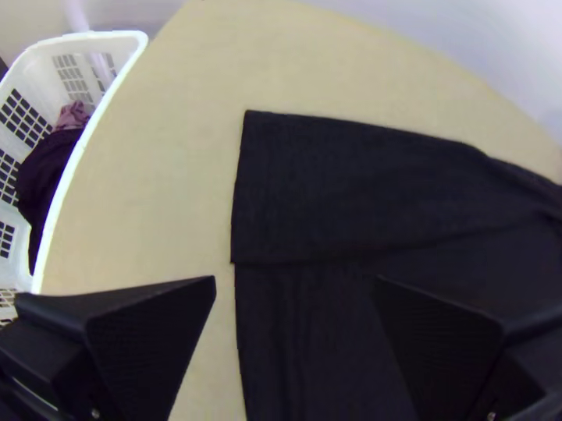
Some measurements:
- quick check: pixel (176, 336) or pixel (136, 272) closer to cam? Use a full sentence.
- The nearer to the camera, of pixel (176, 336) and pixel (136, 272), is pixel (176, 336).
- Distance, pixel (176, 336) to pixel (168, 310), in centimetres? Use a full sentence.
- The real-world distance between pixel (176, 336) and pixel (168, 310) is approximately 1.1 centimetres.
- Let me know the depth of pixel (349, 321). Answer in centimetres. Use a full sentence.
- The distance between the camera and pixel (349, 321) comes out to 23.7 centimetres.
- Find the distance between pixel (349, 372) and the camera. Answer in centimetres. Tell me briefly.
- Along the camera's viewing axis, pixel (349, 372) is 22.2 centimetres out.
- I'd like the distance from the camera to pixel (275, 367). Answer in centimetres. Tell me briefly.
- In camera coordinates, pixel (275, 367) has a depth of 21.8 centimetres.
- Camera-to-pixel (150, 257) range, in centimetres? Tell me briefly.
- Pixel (150, 257) has a depth from the camera of 23.5 centimetres.
